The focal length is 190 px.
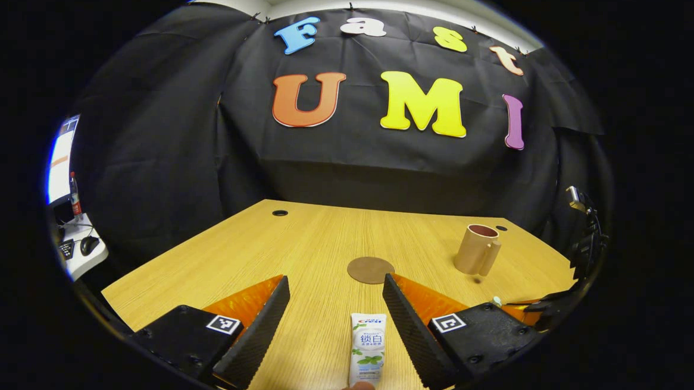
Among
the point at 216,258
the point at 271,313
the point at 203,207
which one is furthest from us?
the point at 203,207

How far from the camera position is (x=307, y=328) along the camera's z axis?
0.563 feet

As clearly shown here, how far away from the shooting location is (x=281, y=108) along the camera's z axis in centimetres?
64.3

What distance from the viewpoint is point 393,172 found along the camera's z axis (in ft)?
2.235

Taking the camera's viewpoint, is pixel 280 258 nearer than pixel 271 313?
No

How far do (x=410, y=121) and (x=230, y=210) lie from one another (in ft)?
2.734

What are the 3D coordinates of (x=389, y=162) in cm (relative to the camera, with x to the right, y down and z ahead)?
(15.8, -13.7, 67.7)

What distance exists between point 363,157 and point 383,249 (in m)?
0.404

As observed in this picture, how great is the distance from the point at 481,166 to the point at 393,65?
0.613 meters

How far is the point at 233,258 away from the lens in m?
0.294

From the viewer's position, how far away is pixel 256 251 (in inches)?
13.27

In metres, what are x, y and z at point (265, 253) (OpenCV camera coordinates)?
(-0.162, 0.132, 0.334)

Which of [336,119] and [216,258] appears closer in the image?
[216,258]

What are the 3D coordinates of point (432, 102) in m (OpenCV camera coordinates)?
(0.349, -0.427, 0.623)

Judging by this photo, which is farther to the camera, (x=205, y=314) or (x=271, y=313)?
(x=271, y=313)

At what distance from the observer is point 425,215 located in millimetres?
684

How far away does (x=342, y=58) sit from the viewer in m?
0.609

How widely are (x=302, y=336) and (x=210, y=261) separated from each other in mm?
235

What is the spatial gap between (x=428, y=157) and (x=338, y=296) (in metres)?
0.626

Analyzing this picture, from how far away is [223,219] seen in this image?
64.6 cm

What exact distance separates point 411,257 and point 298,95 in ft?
2.420

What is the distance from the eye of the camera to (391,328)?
17.9 cm

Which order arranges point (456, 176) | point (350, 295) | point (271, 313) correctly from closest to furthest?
point (271, 313)
point (350, 295)
point (456, 176)
